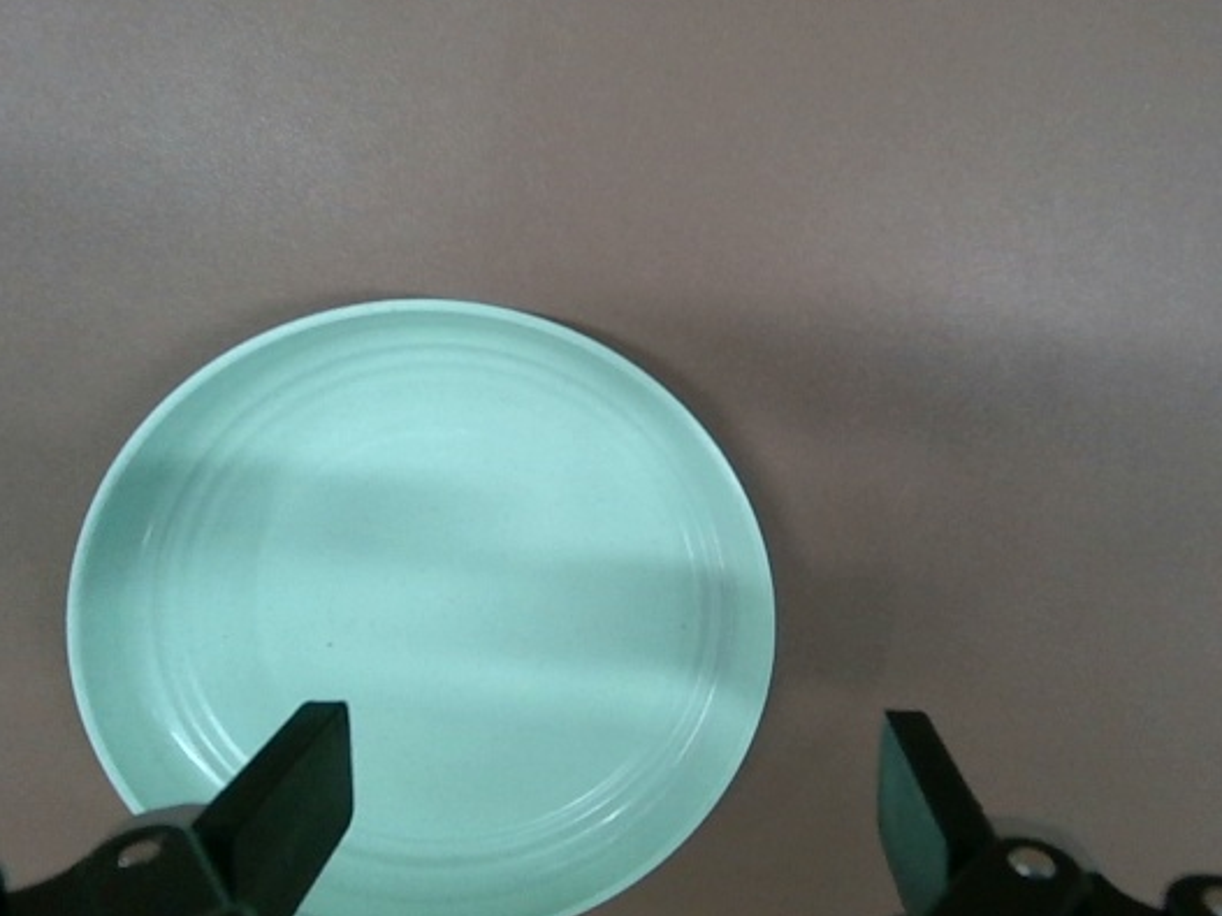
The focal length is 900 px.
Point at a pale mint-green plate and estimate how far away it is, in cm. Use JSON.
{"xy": [441, 515], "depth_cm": 27.5}
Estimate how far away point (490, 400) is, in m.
0.268
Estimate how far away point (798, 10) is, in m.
0.264
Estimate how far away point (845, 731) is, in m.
0.309
